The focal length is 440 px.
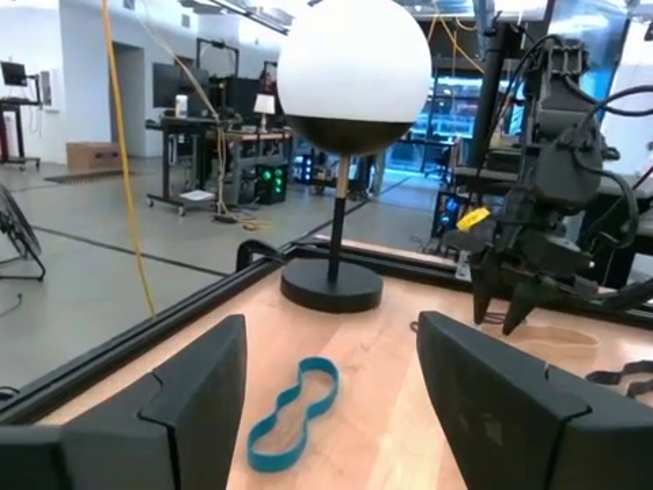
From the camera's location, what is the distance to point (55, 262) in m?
2.739

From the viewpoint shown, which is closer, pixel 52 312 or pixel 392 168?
pixel 52 312

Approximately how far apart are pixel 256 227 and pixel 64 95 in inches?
127.86

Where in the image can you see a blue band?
(293, 410)

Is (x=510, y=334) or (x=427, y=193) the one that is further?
(x=427, y=193)

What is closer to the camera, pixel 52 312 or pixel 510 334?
pixel 510 334

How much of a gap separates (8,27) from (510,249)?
6356 mm

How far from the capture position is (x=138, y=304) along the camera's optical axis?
2301 millimetres

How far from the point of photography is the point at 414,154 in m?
5.089

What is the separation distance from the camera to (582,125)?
18.81 inches

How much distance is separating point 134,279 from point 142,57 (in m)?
3.659

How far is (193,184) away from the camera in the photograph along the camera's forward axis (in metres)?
4.583

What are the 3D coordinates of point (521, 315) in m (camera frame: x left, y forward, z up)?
(-0.236, 0.555, -0.085)

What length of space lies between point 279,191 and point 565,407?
4908 millimetres

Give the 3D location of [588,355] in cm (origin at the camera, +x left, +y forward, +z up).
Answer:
(-31.1, 54.9, -13.3)

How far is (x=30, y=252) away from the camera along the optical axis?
2449mm

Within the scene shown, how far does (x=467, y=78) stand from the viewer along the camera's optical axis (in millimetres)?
4542

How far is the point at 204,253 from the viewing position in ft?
10.469
